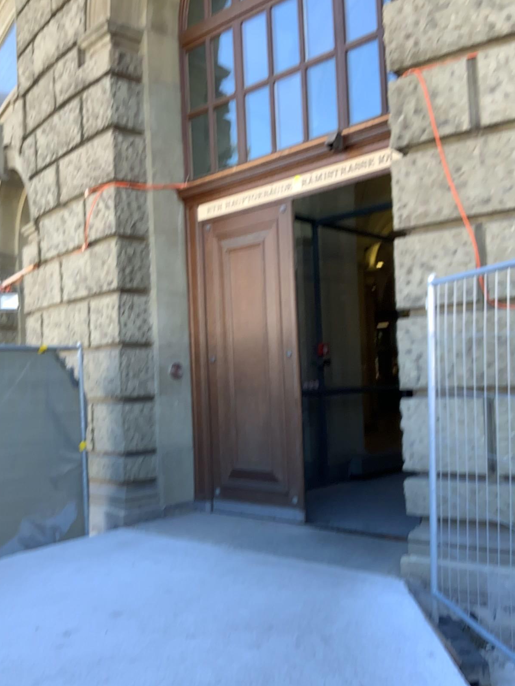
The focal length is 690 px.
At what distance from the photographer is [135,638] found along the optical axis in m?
3.62

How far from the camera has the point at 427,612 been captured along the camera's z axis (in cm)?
391

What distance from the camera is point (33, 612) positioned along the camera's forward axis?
406cm

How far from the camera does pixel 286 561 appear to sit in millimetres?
4788

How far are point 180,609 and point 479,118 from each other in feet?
11.0

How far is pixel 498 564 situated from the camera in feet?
12.8

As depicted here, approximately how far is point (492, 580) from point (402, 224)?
2184 mm

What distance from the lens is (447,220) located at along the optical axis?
13.8 feet

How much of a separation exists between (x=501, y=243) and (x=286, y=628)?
2461 mm

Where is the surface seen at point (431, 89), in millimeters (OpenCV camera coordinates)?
(1063, -1552, 4302)

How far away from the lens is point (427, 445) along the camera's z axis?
13.3 feet

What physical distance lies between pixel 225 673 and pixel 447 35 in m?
3.78

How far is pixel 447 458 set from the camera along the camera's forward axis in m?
4.22

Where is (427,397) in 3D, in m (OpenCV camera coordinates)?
(0.99, 0.32, 4.04)

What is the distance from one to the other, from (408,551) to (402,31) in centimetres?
329

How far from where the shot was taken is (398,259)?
4407 mm

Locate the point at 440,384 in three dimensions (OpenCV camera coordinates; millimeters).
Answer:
(1065, 243, 4030)
